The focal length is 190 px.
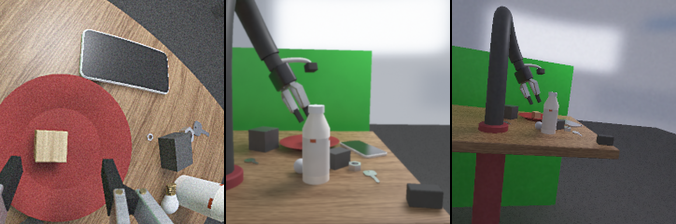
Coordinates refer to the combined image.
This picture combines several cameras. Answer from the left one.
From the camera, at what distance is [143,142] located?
26.7 centimetres

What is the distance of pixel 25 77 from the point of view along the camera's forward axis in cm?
19.9

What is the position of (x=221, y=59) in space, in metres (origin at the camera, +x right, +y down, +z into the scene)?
(1.173, -0.548, 1.713)

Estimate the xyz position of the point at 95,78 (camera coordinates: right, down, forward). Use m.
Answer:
(-0.020, -0.042, 0.231)

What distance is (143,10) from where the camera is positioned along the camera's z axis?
49.42 inches

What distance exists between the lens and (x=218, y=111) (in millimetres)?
371

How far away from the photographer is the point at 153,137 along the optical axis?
277 millimetres

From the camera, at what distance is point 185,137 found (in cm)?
26.1

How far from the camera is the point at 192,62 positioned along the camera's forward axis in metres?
1.447

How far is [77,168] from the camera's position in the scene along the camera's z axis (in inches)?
8.49
